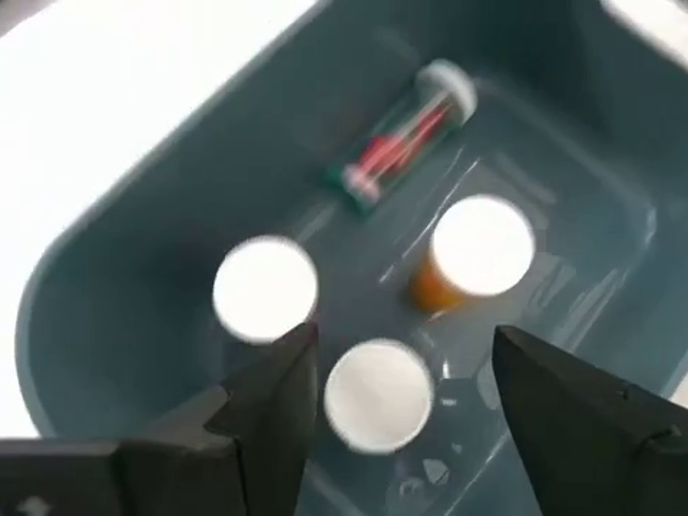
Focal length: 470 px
The medicine bottles @ x=380, y=394 appear at a camera distance of 0.111 m.
The camera sees the blue bin @ x=105, y=258 at a depth of 0.114 m.
The point at x=263, y=394 and the blue bin @ x=105, y=258 sit about 0.066 m from each other.
Along the viewing axis, the point at x=387, y=316 lies beyond the point at x=263, y=394 by 0.107 m.
As for the point at x=677, y=343 and the point at x=0, y=162, the farther away is the point at x=0, y=162.
